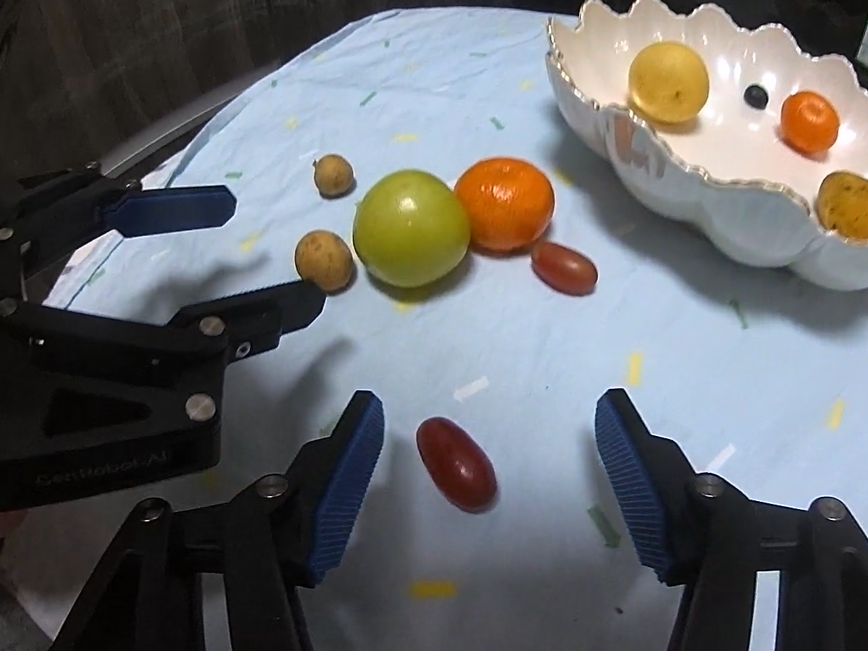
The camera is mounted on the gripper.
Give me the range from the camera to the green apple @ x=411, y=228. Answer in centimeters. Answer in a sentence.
From the lens, the green apple @ x=411, y=228 is about 16.5 centimeters away.
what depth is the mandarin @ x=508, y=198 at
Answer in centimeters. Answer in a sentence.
Looking through the camera, the mandarin @ x=508, y=198 is about 18.7 centimeters away.
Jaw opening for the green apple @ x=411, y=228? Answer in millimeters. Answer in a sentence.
In reality, the green apple @ x=411, y=228 is 45 millimeters wide.
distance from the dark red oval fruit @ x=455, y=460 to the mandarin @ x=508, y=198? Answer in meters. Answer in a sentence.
A string stretched from the dark red oval fruit @ x=455, y=460 to the mandarin @ x=508, y=198 would measure 0.109 meters.
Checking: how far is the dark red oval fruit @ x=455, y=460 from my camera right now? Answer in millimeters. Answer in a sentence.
The depth of the dark red oval fruit @ x=455, y=460 is 130 millimeters.
